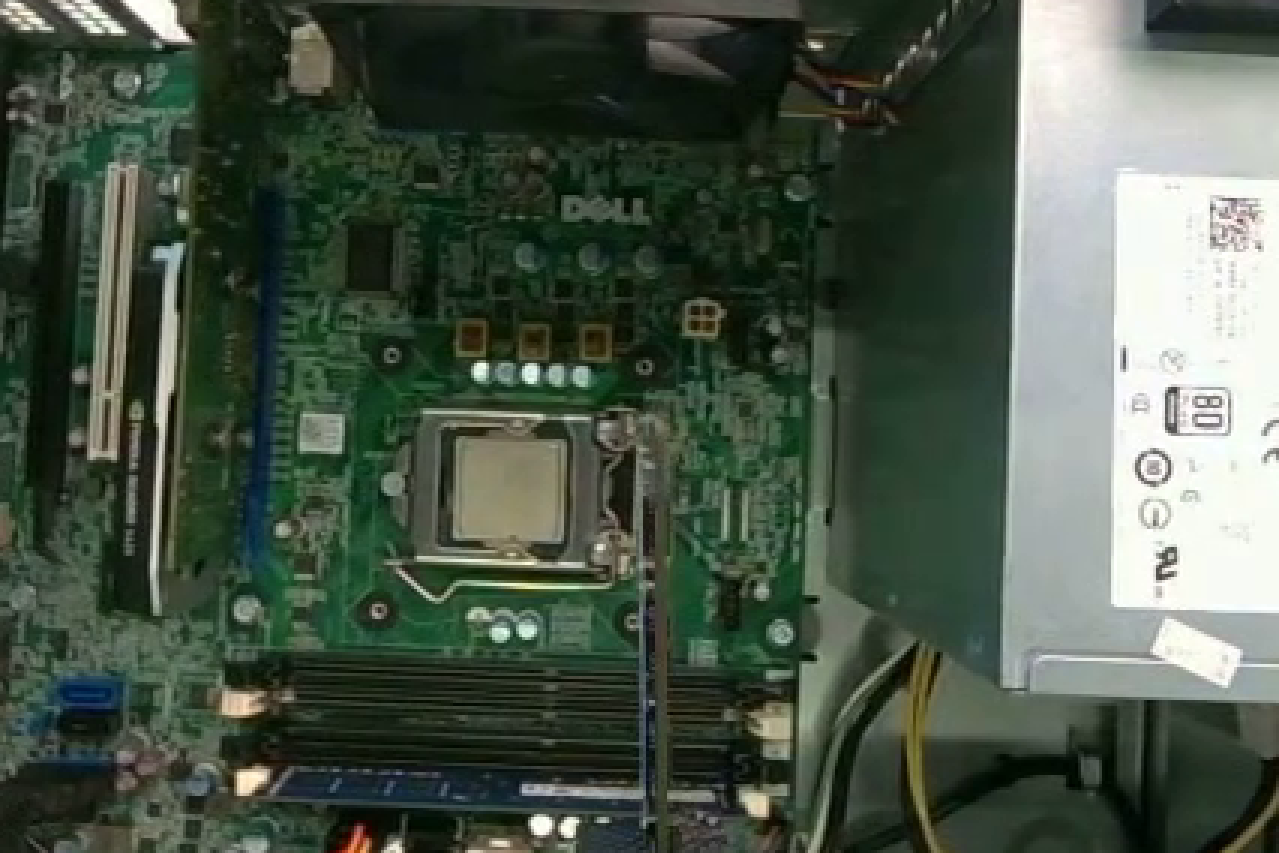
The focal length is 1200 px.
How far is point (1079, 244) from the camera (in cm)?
21.4
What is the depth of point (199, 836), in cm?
34.5
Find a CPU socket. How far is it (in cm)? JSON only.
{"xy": [505, 485], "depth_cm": 34.6}
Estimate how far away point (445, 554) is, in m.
0.346
